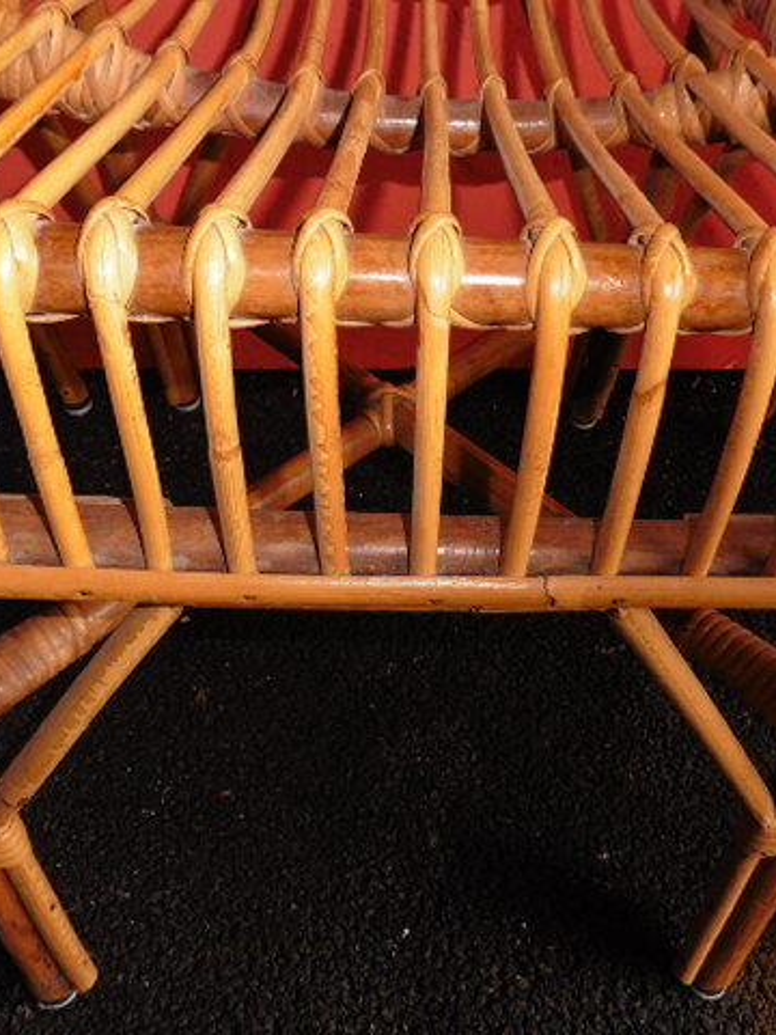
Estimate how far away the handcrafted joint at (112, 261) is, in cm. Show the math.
Endpoints: (119, 197), (99, 306)
Physical span ≈ 3.1 cm
Apparent span = √((119 − 99)² + (306 − 197)²) = 111 px
Focal length ≈ 960 px
Depth = focal length × physical span ÷ apparent span = 960 × 3.1 ÷ 111 = 26.8 cm
